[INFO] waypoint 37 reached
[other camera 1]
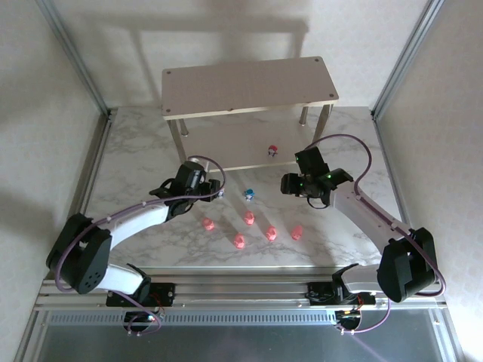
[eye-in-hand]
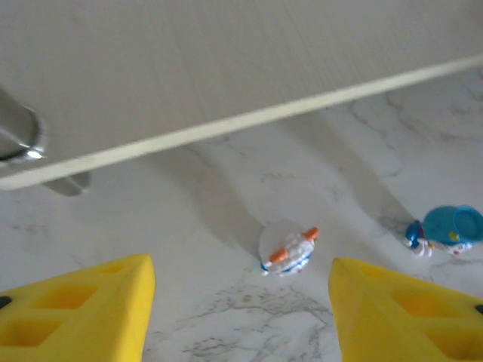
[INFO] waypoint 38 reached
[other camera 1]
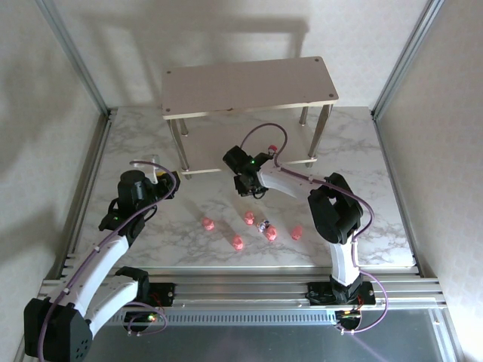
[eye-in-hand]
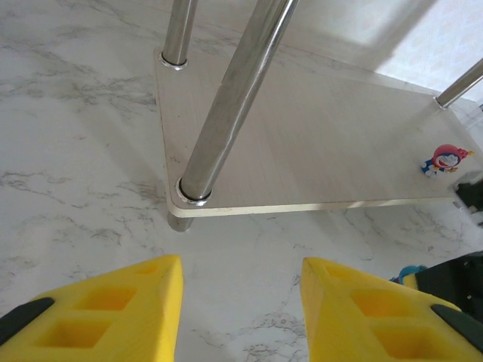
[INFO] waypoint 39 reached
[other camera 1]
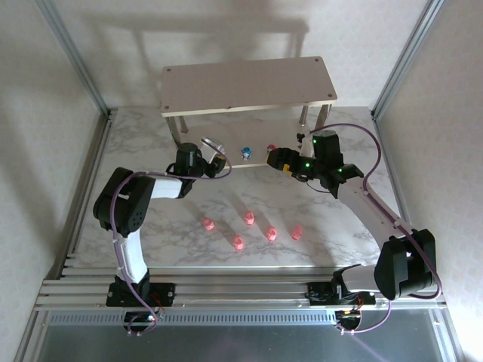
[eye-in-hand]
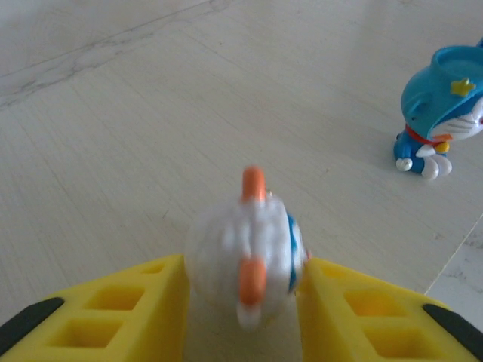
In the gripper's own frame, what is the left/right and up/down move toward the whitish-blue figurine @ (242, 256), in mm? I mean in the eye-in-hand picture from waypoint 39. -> left 0mm, then up 25mm
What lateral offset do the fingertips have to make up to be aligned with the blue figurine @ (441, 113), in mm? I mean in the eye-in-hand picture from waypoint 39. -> right 64mm
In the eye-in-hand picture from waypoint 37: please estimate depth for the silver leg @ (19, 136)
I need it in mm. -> 123mm
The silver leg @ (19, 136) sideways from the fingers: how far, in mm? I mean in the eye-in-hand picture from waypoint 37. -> left 95mm
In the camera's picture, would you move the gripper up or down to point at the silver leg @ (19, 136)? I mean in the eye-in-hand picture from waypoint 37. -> up
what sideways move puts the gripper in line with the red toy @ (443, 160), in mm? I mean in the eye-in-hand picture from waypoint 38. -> right 240mm
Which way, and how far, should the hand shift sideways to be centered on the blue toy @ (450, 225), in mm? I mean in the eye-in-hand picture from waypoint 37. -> right 119mm
